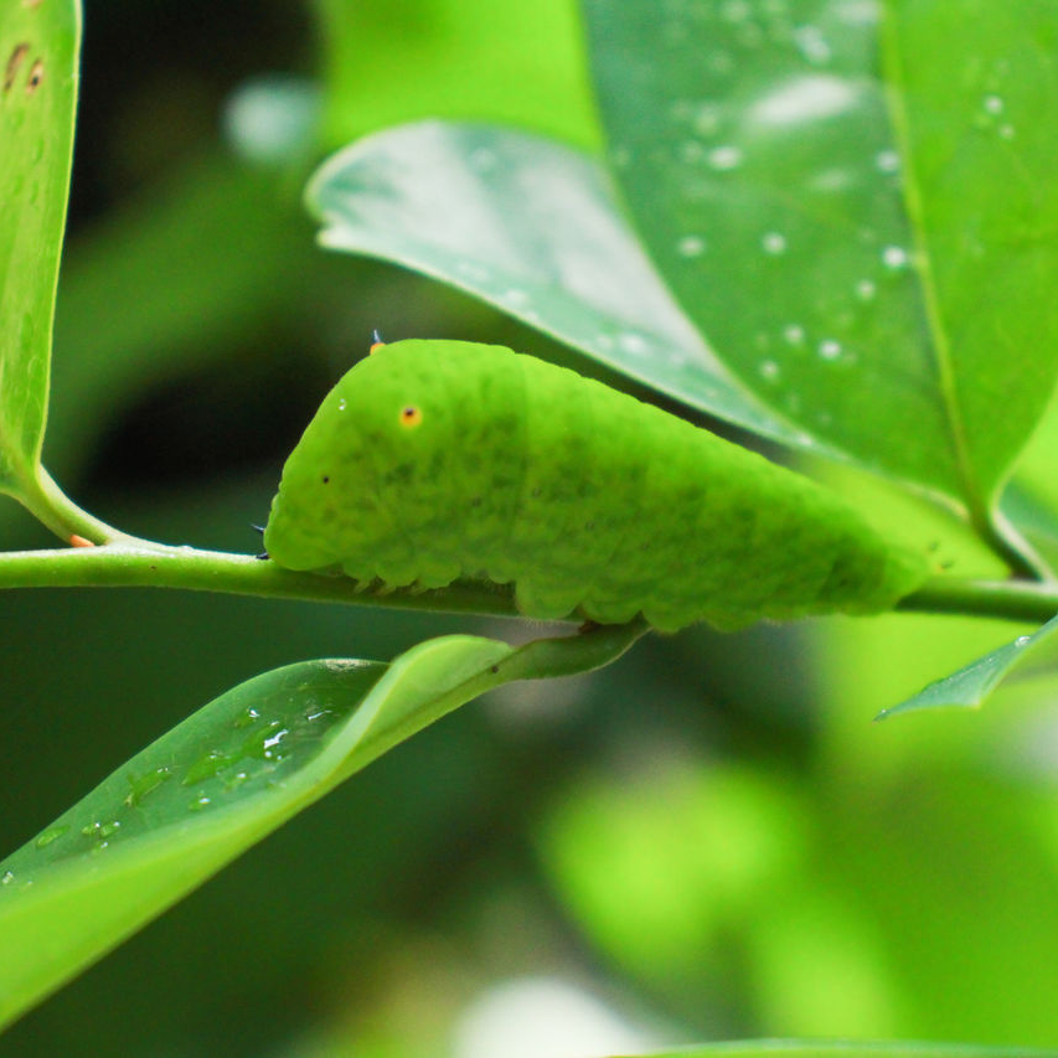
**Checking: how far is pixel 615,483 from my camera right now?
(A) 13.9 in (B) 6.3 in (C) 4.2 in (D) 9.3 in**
C

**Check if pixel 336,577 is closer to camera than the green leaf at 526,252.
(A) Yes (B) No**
A

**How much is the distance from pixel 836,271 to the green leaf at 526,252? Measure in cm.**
2.3 cm.

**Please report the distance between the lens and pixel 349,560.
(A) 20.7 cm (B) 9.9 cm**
B

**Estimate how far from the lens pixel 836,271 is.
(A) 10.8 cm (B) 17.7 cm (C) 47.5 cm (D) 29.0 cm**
A

